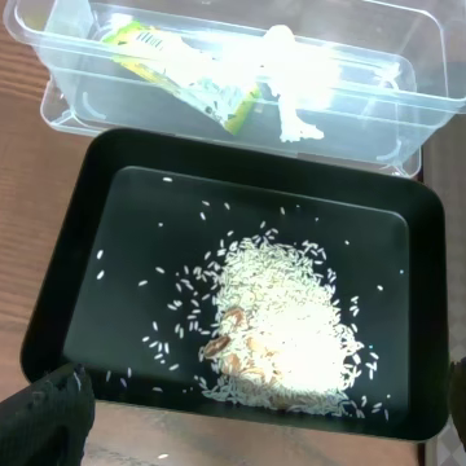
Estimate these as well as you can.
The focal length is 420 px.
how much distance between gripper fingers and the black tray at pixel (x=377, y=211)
282 millimetres

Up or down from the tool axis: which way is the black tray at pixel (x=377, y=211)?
down

